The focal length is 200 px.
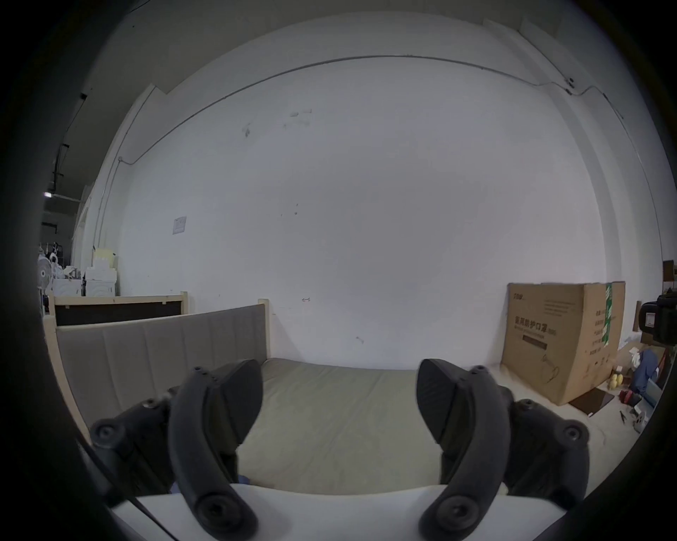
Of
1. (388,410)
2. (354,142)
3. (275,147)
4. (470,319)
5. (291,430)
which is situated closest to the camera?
(291,430)

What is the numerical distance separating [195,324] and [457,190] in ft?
4.97

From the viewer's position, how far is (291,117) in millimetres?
1305

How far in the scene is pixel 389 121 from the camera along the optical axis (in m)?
1.13

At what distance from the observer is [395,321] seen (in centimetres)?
106.4

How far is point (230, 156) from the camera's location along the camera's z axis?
1411 mm

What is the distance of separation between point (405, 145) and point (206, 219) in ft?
5.37

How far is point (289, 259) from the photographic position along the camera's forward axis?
122.3 cm

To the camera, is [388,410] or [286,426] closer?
[286,426]

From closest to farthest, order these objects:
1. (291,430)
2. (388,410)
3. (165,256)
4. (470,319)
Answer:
(291,430)
(388,410)
(470,319)
(165,256)

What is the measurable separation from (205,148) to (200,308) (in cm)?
161.0

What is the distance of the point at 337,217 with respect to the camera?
1172mm

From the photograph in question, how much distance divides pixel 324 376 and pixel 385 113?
176.2cm

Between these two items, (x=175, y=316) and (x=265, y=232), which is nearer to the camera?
(x=175, y=316)

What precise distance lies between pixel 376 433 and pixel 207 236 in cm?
170.7

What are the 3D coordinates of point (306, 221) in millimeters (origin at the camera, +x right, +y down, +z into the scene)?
(-203, -310, 1214)

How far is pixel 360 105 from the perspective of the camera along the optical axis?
118.3 cm

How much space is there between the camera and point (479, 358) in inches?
36.89

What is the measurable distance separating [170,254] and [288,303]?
1.43 metres

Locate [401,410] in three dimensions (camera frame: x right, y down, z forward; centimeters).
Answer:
(24.0, 54.1, 63.0)

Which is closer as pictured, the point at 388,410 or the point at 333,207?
the point at 388,410

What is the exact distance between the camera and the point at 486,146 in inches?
37.58

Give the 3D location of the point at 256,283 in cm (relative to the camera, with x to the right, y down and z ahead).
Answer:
(-55.6, 7.9, 126.7)
